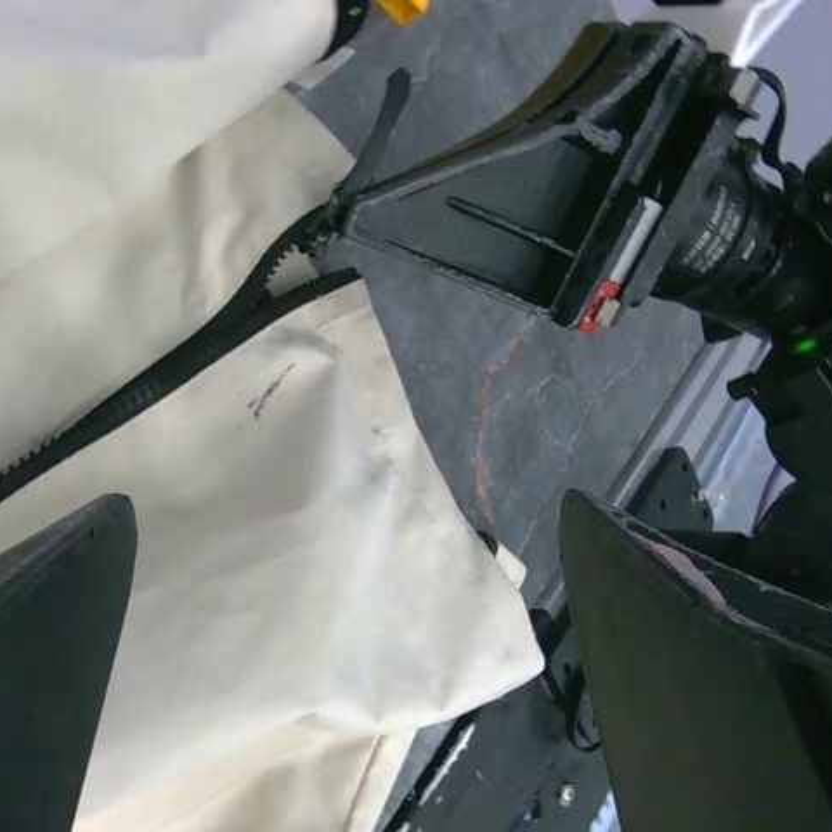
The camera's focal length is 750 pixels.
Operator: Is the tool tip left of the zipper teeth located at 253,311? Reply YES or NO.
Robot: NO.
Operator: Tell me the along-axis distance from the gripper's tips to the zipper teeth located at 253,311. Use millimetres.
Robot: About 144 mm, forward only.
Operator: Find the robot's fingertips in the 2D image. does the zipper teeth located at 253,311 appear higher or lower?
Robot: In the 2D image, the zipper teeth located at 253,311 appears higher than the robot's fingertips.
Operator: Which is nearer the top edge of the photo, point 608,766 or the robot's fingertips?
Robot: The robot's fingertips are closer to the top edge than point 608,766.
